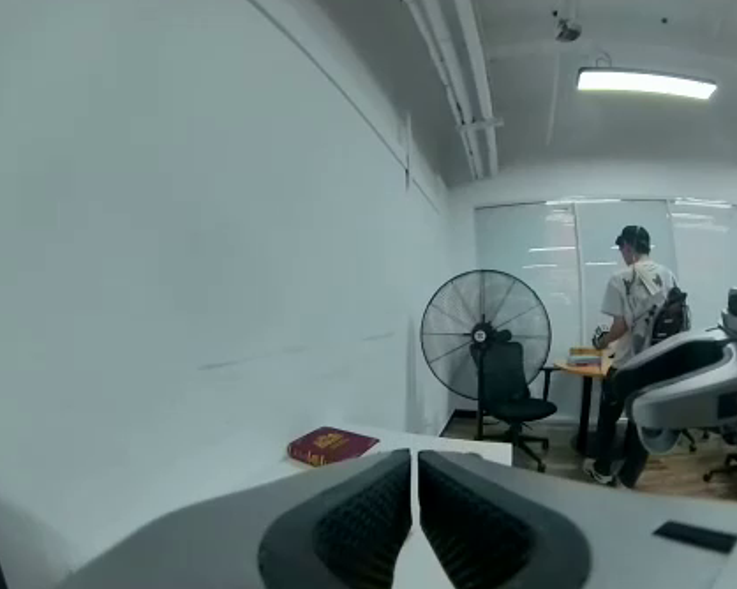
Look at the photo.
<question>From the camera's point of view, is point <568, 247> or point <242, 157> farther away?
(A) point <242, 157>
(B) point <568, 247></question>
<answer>B</answer>
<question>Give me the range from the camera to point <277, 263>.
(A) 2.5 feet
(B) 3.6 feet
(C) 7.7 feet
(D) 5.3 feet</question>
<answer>A</answer>
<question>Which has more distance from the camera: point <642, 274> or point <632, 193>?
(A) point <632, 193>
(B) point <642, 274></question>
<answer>A</answer>
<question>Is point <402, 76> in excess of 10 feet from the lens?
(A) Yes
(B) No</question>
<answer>B</answer>
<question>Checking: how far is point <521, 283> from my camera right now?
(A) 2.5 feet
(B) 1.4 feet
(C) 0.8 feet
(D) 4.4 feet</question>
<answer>D</answer>
